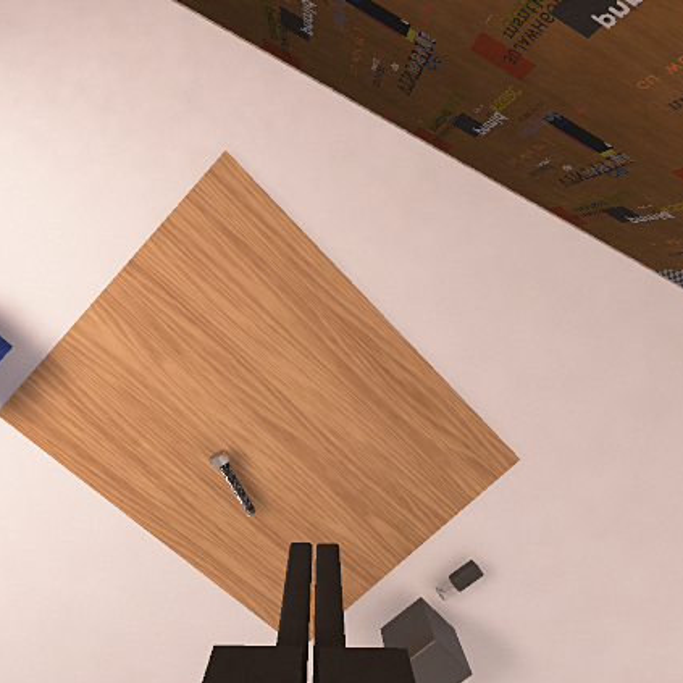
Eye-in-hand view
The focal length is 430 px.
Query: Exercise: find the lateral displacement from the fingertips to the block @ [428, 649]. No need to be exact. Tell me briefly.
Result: Roughly 0.08 m right.
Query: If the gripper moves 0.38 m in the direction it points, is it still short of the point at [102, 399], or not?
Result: no
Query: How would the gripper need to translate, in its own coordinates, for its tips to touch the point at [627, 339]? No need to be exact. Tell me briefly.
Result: Roughly 0.23 m right, 0.04 m up and 0.21 m forward.
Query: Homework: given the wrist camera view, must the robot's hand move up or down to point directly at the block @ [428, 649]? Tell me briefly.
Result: Shift down.
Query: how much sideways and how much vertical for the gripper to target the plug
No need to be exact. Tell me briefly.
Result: You'd go 0.11 m right and 0.16 m down.
